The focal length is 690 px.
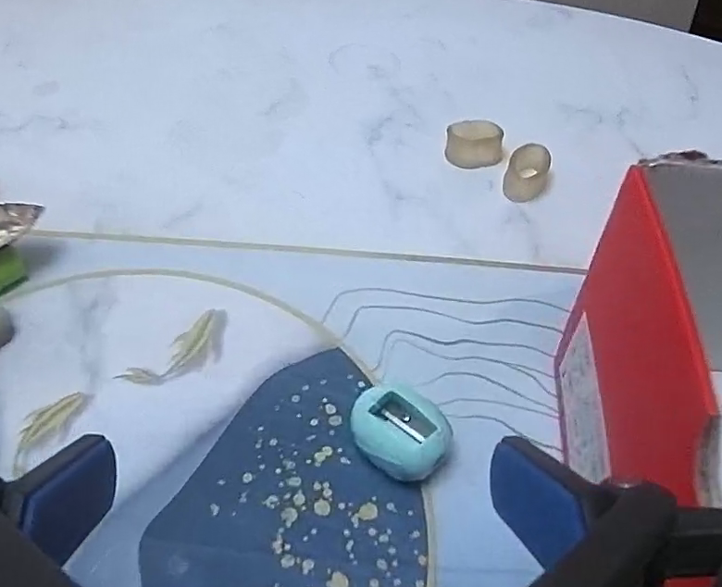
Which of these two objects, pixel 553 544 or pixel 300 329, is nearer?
pixel 553 544

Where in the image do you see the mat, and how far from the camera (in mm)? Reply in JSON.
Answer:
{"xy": [286, 543], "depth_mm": 233}

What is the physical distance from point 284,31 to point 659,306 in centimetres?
36.0

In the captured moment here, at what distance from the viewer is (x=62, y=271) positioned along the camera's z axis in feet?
1.02

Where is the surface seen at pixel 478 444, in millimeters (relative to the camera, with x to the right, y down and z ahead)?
(46, 59, 262)

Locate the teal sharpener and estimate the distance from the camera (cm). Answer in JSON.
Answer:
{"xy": [402, 431], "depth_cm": 24.5}

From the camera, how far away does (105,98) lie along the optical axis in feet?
1.32

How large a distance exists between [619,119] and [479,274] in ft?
0.57

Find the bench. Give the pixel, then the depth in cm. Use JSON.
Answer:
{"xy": [230, 80], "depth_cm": 41.6}

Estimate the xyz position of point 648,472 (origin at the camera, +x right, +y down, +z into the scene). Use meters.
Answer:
(0.081, 0.050, 0.177)

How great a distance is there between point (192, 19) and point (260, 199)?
209mm

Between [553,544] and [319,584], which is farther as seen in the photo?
[319,584]

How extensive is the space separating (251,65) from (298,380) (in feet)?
0.79

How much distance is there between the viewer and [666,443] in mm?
167

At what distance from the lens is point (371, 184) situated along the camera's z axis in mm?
356

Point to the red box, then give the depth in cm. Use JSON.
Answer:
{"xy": [638, 348], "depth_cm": 19.5}

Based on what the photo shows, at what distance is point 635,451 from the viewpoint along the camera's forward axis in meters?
0.19

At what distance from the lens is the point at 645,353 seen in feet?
0.62

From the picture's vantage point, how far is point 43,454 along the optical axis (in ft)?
0.81

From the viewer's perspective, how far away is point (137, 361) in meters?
0.28

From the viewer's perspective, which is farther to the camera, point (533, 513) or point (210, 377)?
point (210, 377)
